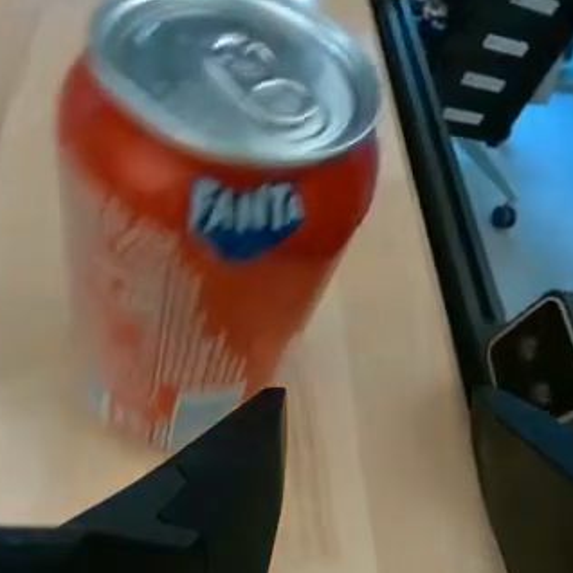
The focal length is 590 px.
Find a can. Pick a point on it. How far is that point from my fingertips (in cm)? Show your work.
Where the fingertips would meet: pixel (378, 410), depth ≈ 11.0 cm
Can: pixel (220, 96), depth ≈ 10.0 cm
Forward = object depth − fingertip depth = 10.0 − 11.0 = -1.0 cm
Right of the fingertips ≈ -2.8 cm
Down from the fingertips ≈ -5.6 cm
Straight-line distance = √(forward² + right² + down²) = √((-1.0)² + (-2.8)² + (-5.6)²) = 6.3 cm
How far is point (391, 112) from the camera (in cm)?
33.0
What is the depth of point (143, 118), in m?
0.093
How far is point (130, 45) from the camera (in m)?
0.100
